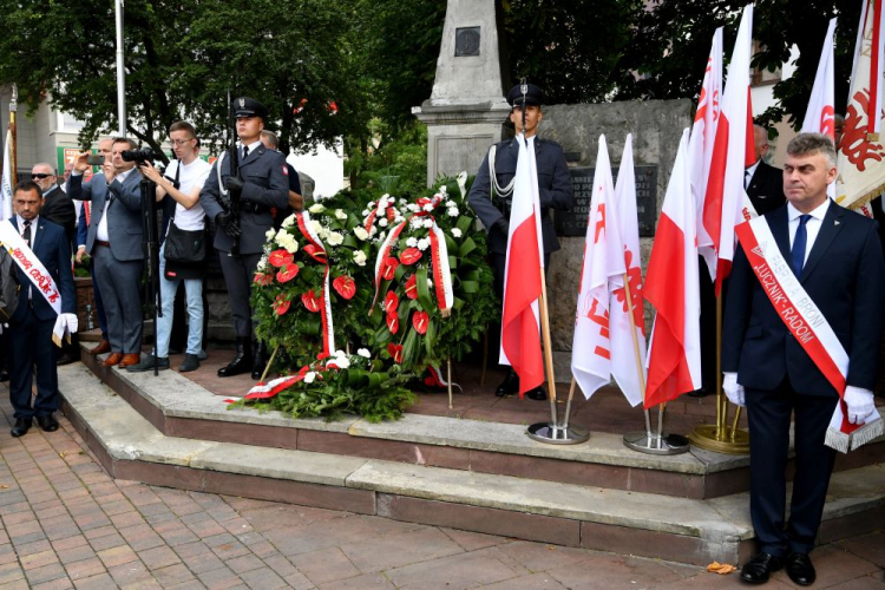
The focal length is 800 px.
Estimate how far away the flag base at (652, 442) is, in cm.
445.3
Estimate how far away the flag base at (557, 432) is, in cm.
463.3
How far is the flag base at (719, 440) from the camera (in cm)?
448.8
